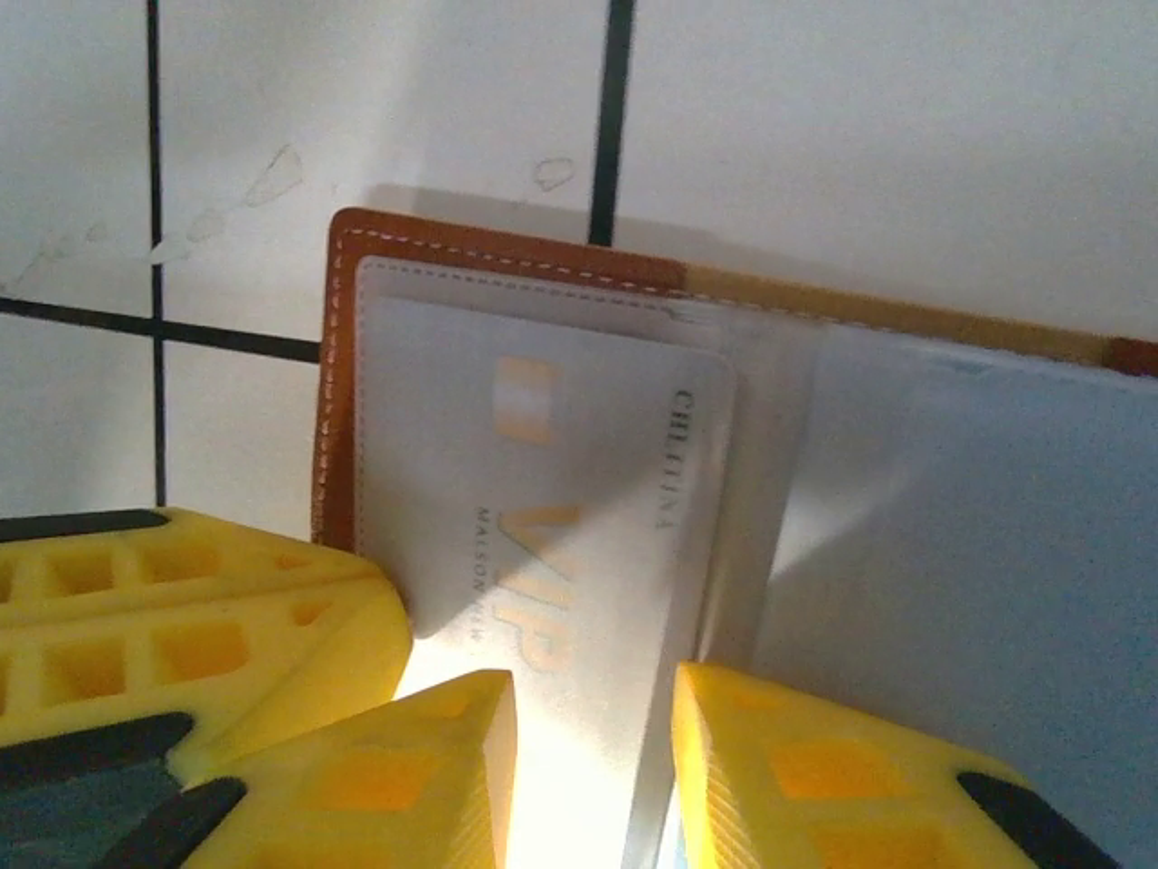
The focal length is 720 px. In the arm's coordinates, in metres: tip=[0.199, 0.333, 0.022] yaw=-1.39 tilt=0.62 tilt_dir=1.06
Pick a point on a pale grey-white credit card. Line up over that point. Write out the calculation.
Pale grey-white credit card: pixel (540, 462)
Spot straight below the gripper: (612, 690)
Error right in the image: about -0.010 m
Error up in the image: about 0.031 m
Image right, in the arm's axes = (cos(yaw), sin(yaw)) = (cos(-1.39), sin(-1.39)) = (0.180, -0.984)
Image up, in the arm's axes = (-sin(yaw), cos(yaw)) = (0.984, 0.180)
Move = error right * image right + error up * image up = -0.010 * (0.180, -0.984) + 0.031 * (0.984, 0.180) = (0.029, 0.015) m
New position = tip + move = (0.199, 0.333) + (0.029, 0.015) = (0.228, 0.348) m
Length of the move = sqrt(0.029^2 + 0.015^2) = 0.033 m
Lined up before the move (within 0.02 m)? 0.033 >= 0.02, so no
